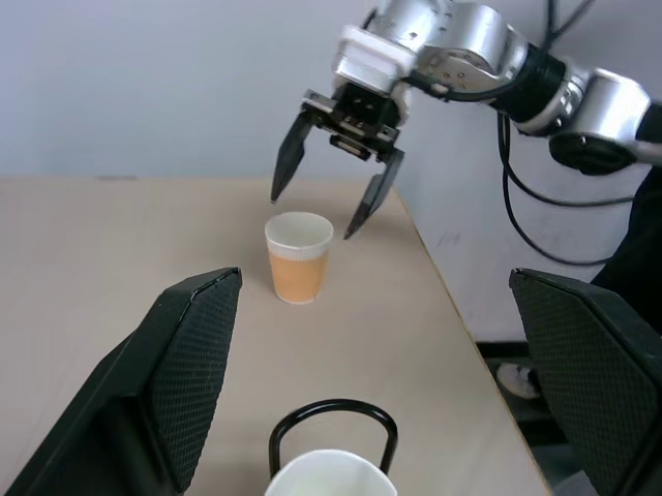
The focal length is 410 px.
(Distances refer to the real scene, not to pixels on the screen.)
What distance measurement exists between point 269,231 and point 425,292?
19.2 centimetres

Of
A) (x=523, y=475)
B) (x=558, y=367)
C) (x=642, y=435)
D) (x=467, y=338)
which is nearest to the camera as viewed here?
(x=642, y=435)

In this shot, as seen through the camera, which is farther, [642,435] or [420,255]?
[420,255]

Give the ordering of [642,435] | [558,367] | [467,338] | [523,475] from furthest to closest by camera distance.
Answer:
[467,338], [523,475], [558,367], [642,435]

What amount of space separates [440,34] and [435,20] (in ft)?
0.04

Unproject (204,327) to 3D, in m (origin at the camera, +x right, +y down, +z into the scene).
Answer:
(-0.025, 0.015, 0.079)

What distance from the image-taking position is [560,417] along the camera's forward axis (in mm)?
82

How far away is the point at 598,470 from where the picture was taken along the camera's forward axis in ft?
0.23

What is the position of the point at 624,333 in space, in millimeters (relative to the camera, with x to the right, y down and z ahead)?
(48, 14, 66)

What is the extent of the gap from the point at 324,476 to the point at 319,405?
0.148ft

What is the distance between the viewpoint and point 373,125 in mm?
325

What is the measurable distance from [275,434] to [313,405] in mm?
24

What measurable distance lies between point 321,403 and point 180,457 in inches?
6.17

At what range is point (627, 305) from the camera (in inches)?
2.87

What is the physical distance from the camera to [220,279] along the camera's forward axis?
0.09 metres

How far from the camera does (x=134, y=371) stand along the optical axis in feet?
0.20

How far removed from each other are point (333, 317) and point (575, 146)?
0.918 ft

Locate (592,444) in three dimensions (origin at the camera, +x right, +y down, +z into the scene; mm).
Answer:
(46, 35, 72)

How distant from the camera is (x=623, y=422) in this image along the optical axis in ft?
0.21

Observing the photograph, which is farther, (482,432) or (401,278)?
(401,278)

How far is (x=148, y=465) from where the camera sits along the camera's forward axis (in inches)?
2.47

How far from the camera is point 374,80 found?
0.28 m

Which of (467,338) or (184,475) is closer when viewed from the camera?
(184,475)
